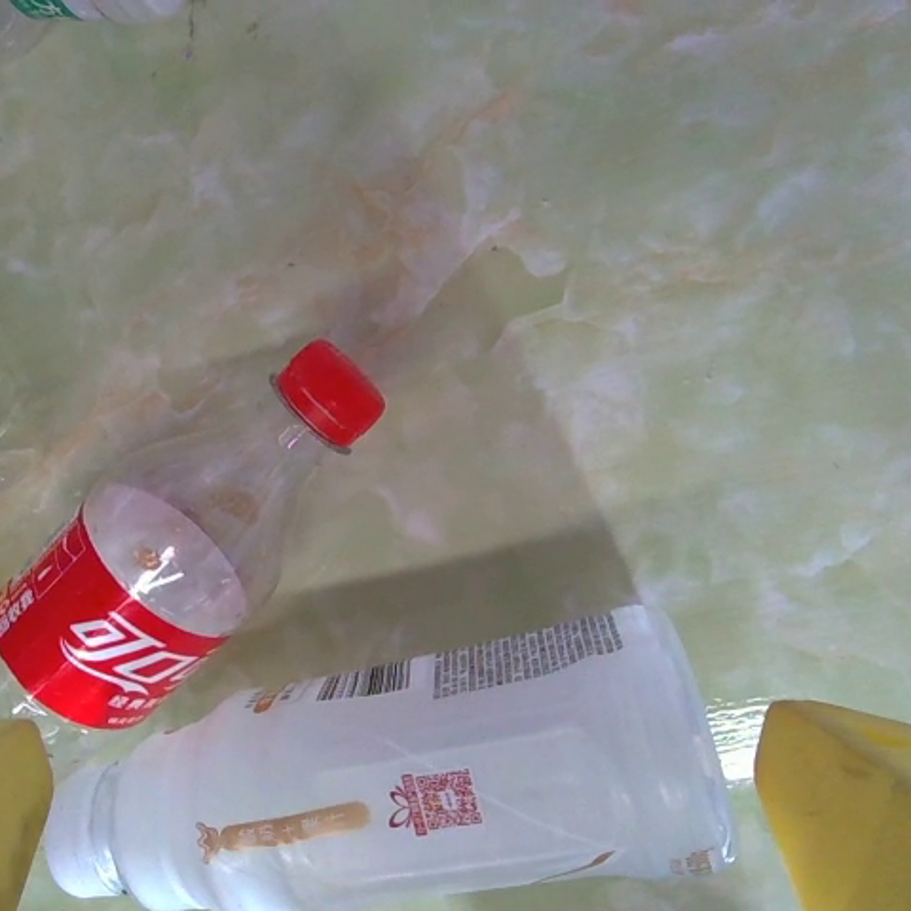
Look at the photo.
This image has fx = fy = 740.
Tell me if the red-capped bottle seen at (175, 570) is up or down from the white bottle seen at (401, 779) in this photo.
up

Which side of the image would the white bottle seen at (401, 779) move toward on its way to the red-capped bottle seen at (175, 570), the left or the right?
left

